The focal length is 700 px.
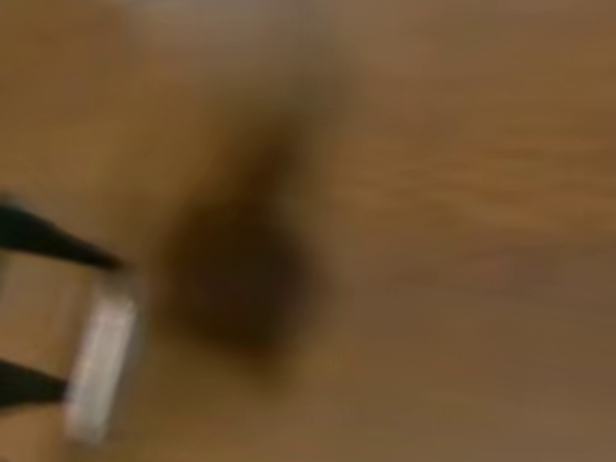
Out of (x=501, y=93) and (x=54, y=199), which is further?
(x=54, y=199)

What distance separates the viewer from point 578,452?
293 millimetres

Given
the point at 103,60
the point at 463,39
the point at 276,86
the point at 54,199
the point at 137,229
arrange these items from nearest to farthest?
the point at 463,39, the point at 276,86, the point at 137,229, the point at 54,199, the point at 103,60

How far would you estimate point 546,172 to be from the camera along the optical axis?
363 millimetres

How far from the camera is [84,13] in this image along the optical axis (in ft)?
2.83

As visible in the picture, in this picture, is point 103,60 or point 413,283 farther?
point 103,60

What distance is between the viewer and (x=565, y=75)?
381mm

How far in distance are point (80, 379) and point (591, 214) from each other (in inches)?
11.61

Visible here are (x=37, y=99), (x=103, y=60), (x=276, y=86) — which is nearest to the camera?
(x=276, y=86)

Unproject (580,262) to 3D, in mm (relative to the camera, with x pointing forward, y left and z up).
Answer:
(330, -133, -15)

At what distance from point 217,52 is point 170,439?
1.121ft

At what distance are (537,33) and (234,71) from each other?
0.28m

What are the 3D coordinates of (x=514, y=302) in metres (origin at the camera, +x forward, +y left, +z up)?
(0.343, -0.104, -0.036)

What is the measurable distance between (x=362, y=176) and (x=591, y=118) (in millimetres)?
148

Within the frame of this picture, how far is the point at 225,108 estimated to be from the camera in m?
0.58

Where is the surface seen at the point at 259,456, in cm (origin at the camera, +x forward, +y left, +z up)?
(40.8, 2.8, -13.3)

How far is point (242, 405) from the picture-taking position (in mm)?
433

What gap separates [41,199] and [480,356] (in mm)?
537

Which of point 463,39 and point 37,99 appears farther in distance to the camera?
point 37,99

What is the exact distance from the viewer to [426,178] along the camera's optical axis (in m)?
0.41

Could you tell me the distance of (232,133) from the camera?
56.4cm

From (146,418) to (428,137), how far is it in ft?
0.89

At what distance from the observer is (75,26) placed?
0.86 m
